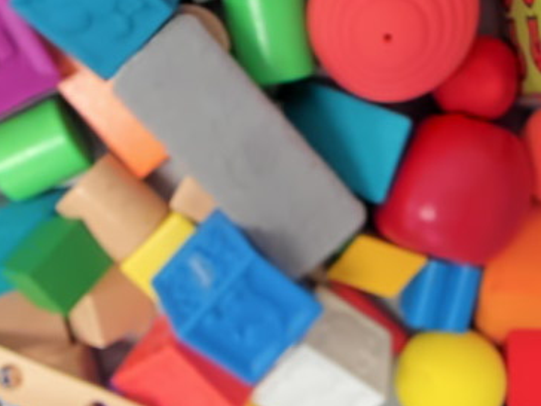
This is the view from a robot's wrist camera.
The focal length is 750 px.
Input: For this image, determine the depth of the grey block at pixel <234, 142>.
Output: About 34.6 cm from the camera.
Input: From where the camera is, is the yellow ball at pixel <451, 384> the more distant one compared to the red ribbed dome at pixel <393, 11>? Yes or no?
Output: Yes.
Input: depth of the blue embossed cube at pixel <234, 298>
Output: 33.8 cm from the camera.
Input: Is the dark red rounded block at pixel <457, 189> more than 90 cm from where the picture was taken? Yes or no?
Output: No.
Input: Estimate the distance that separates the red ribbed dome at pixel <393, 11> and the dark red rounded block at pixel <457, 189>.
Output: It comes to 8.8 cm.
